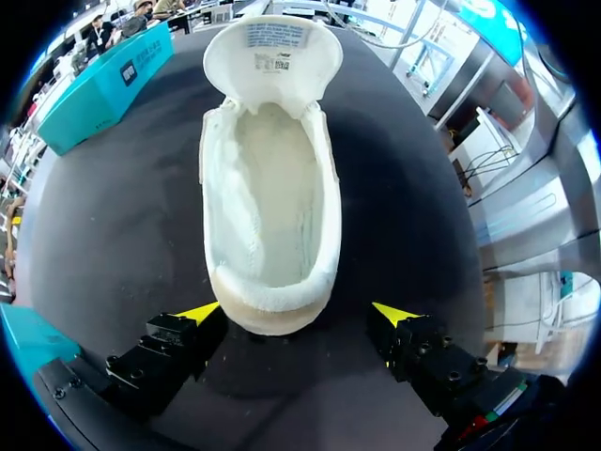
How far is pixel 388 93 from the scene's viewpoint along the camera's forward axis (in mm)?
318

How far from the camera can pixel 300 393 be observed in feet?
0.496

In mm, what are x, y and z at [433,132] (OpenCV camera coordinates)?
(270, -195, 295)

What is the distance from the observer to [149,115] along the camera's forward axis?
23.7 cm

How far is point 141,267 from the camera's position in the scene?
169 mm

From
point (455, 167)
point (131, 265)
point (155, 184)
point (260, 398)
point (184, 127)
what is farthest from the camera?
point (455, 167)

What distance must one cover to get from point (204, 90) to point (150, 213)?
9.59 inches

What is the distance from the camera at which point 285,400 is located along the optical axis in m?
0.147

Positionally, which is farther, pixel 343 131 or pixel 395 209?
pixel 343 131

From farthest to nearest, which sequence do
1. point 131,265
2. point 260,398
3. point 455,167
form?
point 455,167
point 131,265
point 260,398

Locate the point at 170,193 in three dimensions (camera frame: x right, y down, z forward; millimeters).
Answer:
(-153, -44, 199)

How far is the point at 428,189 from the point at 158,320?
32.6cm

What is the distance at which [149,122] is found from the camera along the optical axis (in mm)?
232

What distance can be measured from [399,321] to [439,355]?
2.8 centimetres

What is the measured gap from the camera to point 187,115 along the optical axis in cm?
24.0

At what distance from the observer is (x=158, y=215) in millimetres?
189

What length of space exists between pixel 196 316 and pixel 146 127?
0.334 meters

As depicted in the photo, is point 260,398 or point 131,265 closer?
point 260,398

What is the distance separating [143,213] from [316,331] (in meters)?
0.238

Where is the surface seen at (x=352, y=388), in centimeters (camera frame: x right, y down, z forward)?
(5.8, 16.8, 15.6)

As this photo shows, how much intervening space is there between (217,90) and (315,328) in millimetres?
386

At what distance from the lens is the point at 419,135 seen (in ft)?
0.924

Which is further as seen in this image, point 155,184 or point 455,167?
point 455,167
